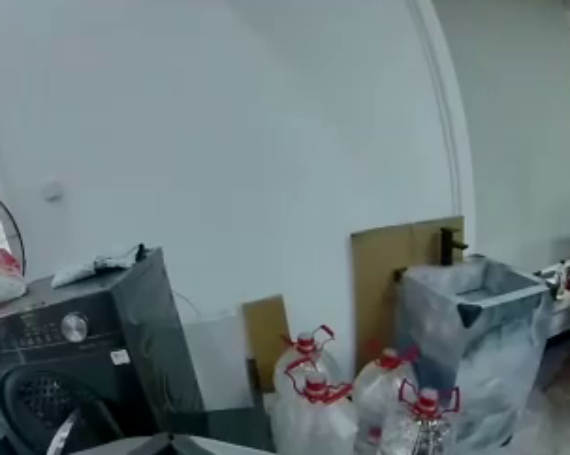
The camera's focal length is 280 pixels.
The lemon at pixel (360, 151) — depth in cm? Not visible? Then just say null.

null

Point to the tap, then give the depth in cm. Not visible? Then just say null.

null

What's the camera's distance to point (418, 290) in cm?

120.1 centimetres

